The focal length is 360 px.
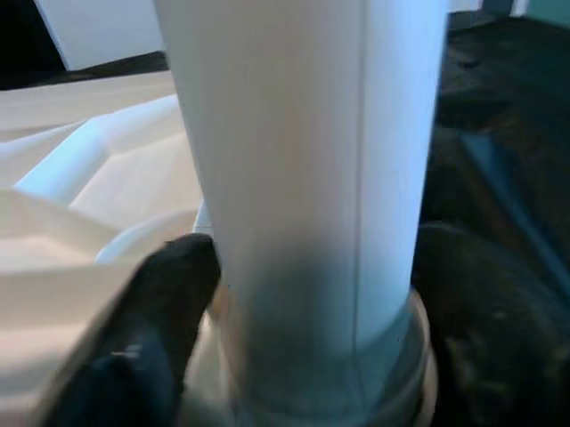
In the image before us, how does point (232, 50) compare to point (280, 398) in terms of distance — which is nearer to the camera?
point (232, 50)

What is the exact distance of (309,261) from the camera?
2.08 inches

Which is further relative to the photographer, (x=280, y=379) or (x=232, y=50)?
(x=280, y=379)

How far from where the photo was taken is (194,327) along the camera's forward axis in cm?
7.1

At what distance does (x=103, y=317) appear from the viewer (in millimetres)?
61

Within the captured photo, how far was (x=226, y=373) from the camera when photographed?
81 millimetres

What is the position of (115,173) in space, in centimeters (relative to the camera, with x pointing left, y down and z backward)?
(10.6, -2.3, -22.0)

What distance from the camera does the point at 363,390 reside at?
64mm

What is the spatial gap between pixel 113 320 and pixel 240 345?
0.93 inches

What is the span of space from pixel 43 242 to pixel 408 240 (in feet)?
0.571

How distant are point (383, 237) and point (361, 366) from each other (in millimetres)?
25

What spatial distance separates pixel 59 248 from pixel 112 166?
0.263ft

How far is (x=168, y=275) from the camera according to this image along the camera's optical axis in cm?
7.0

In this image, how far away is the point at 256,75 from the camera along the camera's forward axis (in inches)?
1.68

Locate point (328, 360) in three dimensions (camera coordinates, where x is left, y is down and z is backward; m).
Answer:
(-0.007, 0.026, -0.061)

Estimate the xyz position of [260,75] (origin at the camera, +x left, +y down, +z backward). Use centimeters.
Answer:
(0.3, -1.6, -4.3)

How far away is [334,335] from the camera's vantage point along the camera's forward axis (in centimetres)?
5.8

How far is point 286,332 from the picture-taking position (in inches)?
2.37

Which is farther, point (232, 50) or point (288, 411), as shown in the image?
point (288, 411)
